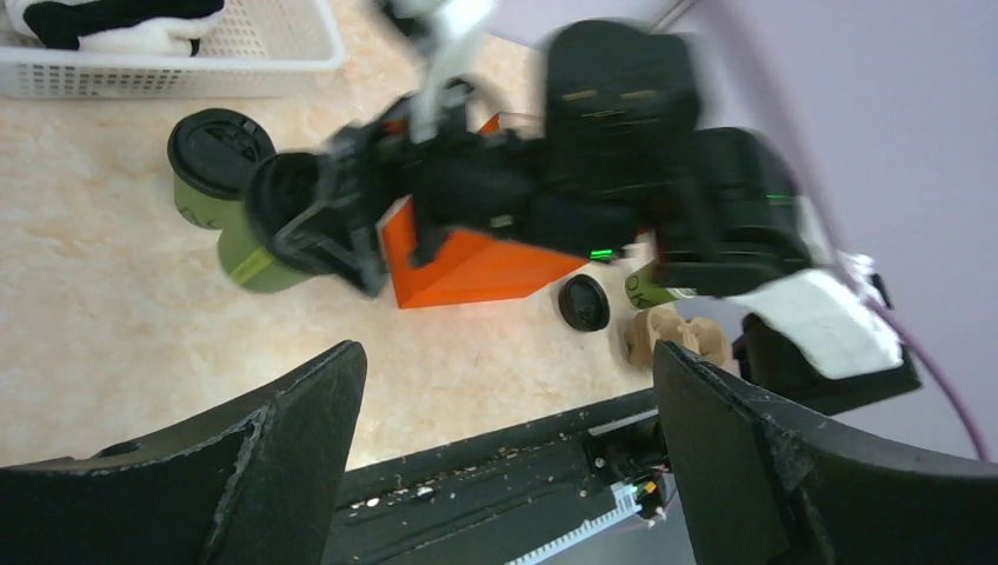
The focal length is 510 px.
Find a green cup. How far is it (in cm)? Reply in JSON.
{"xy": [219, 144], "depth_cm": 45.5}
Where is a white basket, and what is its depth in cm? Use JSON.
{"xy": [275, 41], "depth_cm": 64.6}
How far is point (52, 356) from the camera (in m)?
0.425
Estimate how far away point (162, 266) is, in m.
0.498
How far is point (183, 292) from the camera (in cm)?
50.1
